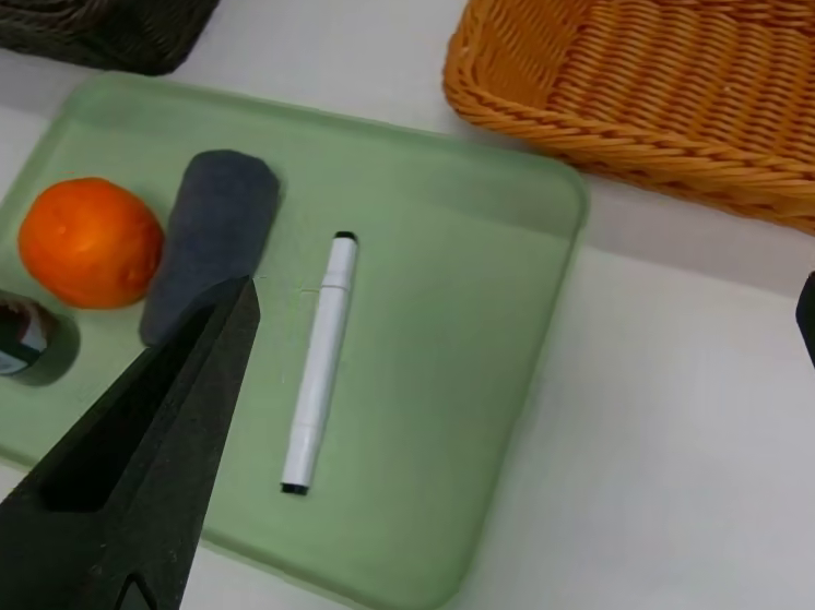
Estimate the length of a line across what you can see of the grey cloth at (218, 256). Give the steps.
Actual size ~ 5.1 cm
Edges: (166, 239), (255, 268)
Apparent size = sqrt((255 - 166)**2 + (268 - 239)**2) = 94 px
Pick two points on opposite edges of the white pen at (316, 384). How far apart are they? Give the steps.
Actual size ~ 15.0 cm
Edges: (294, 493), (347, 232)
Apparent size = sqrt((347 - 294)**2 + (493 - 232)**2) = 266 px
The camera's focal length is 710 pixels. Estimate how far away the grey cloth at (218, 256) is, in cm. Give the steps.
Distance = focal length * actual size / apparent size = 710 * 5.1 / 94 = 38.5 cm
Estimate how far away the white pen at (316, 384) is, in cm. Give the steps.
Distance = focal length * actual size / apparent size = 710 * 15.0 / 266 = 40.0 cm
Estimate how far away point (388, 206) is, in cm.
43.3
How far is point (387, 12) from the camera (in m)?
0.496
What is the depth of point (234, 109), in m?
0.480
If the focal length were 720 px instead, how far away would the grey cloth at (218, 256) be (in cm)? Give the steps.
Distance = focal length * actual size / apparent size = 720 * 5.1 / 94 = 39.1 cm
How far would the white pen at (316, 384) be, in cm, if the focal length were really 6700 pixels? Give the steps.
Distance = focal length * actual size / apparent size = 6700 * 15.0 / 266 = 377.8 cm
